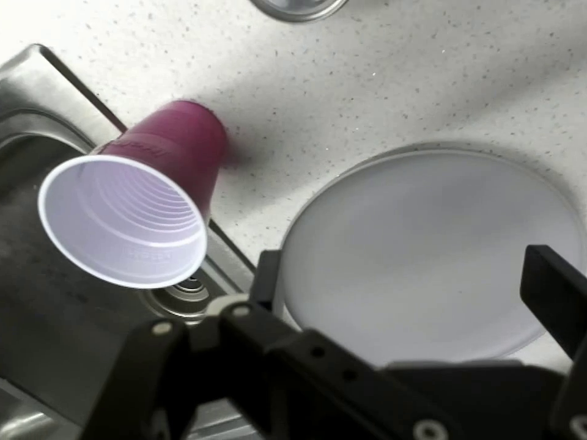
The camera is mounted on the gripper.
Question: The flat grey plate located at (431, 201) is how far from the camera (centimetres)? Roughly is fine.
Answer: 36 centimetres

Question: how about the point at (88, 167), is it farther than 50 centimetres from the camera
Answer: no

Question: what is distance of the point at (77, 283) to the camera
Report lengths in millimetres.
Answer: 659 millimetres

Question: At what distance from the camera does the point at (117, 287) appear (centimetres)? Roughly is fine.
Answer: 66 centimetres

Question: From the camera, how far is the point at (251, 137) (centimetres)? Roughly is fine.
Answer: 34 centimetres

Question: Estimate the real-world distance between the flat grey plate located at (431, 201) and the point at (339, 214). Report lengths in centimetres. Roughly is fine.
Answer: 8 centimetres

